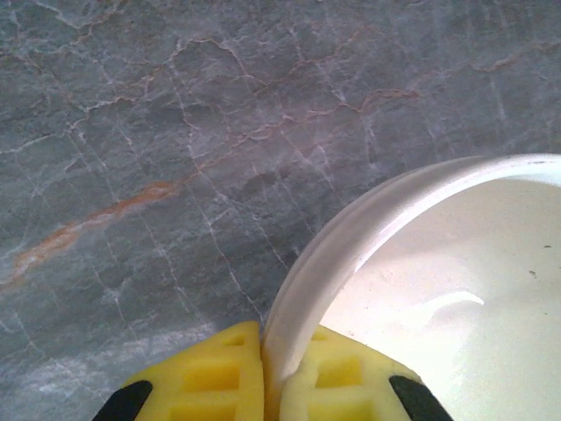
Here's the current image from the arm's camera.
In camera coordinates, point (540, 367) has a depth of 11.5 centimetres.
Point (363, 240) and point (36, 405) differ in depth, and the closer of them is point (363, 240).
Seen from the camera, point (457, 212) lies at a depth of 10.8 centimetres.
Point (95, 117) has a depth from the camera of 11.0 centimetres.
The straight-line distance between point (457, 212) and point (36, 405) is 14.9 centimetres.
Point (55, 281) has a depth from the camera of 11.0 centimetres.
The camera is separated from point (259, 42) by 12.5 centimetres.
